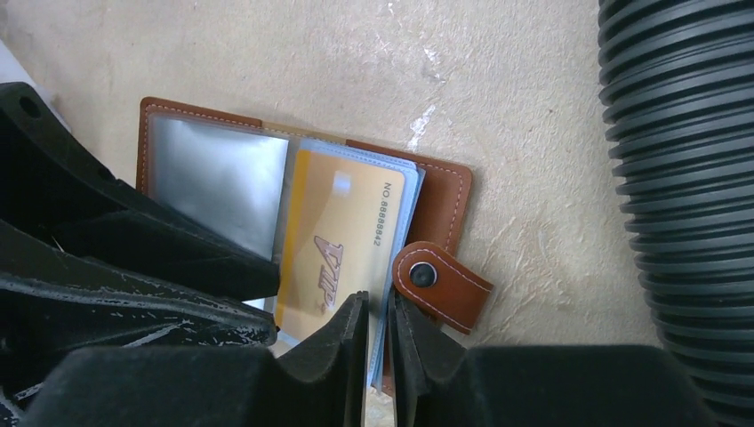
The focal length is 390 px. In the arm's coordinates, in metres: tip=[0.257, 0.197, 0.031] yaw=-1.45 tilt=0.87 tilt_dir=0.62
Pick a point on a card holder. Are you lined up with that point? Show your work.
Card holder: pixel (451, 300)
Spot straight below the gripper: (383, 285)
Gap right in the image ≈ 0.027 m
Gap up in the image ≈ -0.001 m
Image right, in the arm's axes = (cos(yaw), sin(yaw)) = (cos(-1.45), sin(-1.45)) = (0.121, -0.993)
Image up, in the arm's axes = (-sin(yaw), cos(yaw)) = (0.993, 0.121)
Move = gap right * image right + gap up * image up = 0.027 * (0.121, -0.993) + (-0.001) * (0.993, 0.121) = (0.002, -0.027) m
Target = tip + move = (0.257, 0.197) + (0.002, -0.027) = (0.259, 0.170) m
Length of the move = sqrt(0.002^2 + (-0.027)^2) = 0.027 m
Lined up (within 0.02 m)? 0.027 >= 0.02, so no
